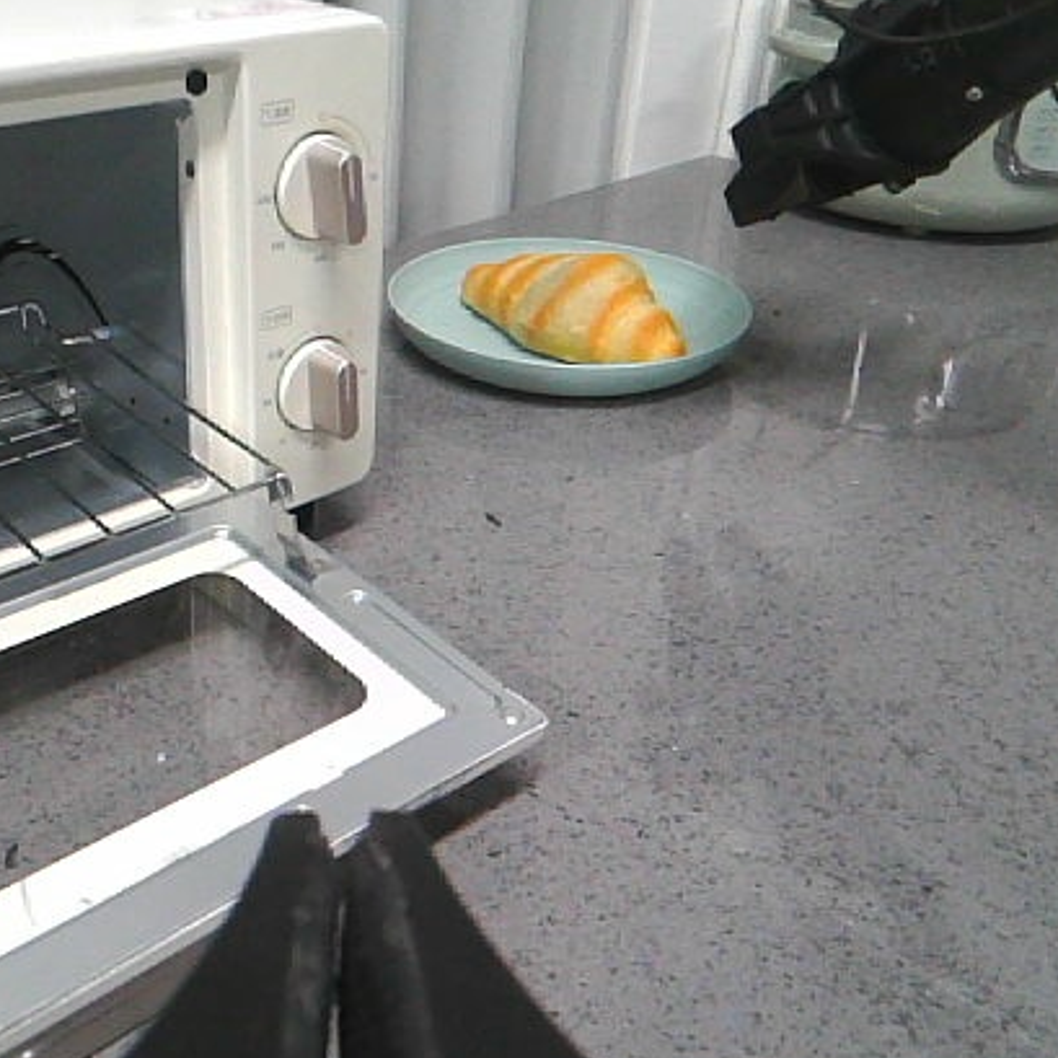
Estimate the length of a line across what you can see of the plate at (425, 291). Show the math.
Physical size: about 18.9 cm
Edges: (397, 316), (751, 316)
Apparent size = 751 - 397 = 354 px
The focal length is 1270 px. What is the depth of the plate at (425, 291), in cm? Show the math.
Depth = focal length * physical size / apparent size = 1270 * 18.9 / 354 = 67.8 cm
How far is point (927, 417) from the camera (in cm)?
62.5
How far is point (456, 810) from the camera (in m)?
0.395
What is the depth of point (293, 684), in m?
0.418
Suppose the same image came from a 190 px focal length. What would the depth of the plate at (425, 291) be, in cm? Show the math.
Depth = focal length * physical size / apparent size = 190 * 18.9 / 354 = 10.1 cm
